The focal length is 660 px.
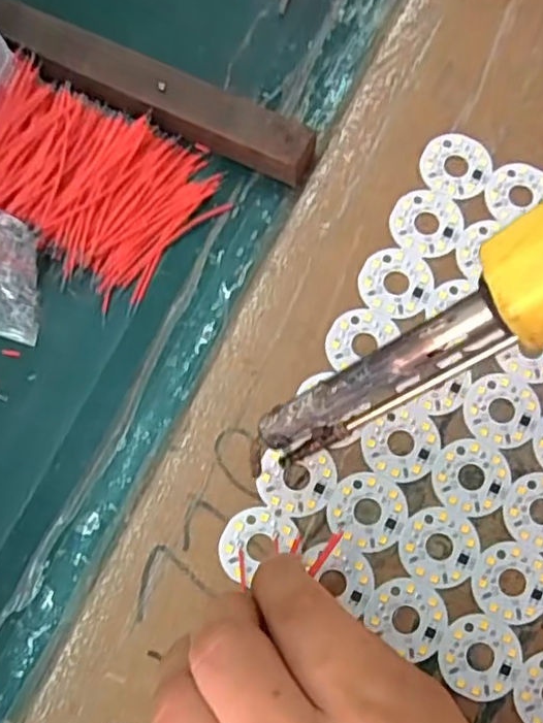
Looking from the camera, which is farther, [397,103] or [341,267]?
[397,103]

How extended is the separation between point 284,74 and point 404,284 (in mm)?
117

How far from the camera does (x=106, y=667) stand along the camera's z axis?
9.08 inches

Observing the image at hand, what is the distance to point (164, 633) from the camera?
23.6 centimetres

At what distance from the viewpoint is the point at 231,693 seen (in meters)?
0.166

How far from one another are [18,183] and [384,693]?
0.807 ft

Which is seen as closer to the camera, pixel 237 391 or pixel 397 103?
pixel 237 391

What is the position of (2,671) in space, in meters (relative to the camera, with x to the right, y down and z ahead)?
(-0.099, 0.115, 0.235)

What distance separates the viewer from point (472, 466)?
25.3cm

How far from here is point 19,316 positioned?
28.6 cm

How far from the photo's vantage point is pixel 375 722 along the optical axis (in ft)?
0.500

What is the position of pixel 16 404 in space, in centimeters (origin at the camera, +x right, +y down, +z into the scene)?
(-10.2, 1.9, 27.5)

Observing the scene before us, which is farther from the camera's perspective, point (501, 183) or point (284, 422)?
point (501, 183)

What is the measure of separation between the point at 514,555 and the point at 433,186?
161mm

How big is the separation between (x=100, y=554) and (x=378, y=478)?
0.111 m

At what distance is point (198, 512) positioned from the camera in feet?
0.827

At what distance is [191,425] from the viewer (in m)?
0.266

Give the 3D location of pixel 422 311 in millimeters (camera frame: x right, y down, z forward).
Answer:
(63, -19, 279)

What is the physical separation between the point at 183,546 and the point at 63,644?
0.184ft

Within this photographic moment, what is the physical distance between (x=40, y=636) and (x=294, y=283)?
171 mm

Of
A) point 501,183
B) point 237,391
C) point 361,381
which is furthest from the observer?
point 501,183

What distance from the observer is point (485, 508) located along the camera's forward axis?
246mm

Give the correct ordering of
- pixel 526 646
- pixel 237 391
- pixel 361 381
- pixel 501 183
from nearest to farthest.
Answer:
pixel 361 381 → pixel 526 646 → pixel 237 391 → pixel 501 183
